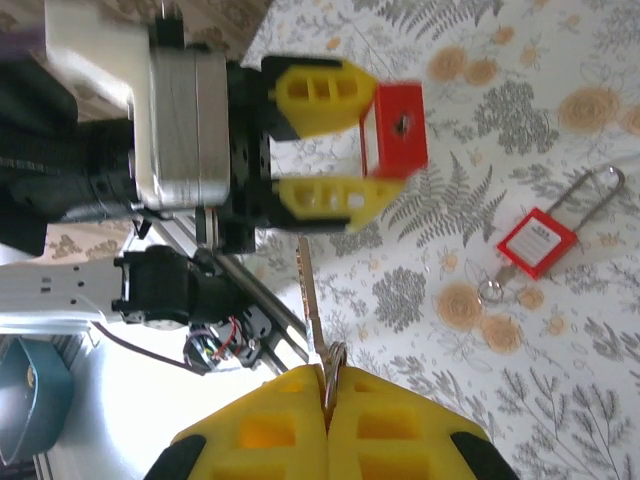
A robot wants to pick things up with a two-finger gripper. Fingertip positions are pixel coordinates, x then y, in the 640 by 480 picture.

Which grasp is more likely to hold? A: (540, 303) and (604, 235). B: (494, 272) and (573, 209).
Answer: B

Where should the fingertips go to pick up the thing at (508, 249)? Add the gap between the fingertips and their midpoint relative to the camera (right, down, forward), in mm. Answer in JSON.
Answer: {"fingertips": [[507, 276], [568, 214]], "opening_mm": 67, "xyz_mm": [174, 5, 315]}

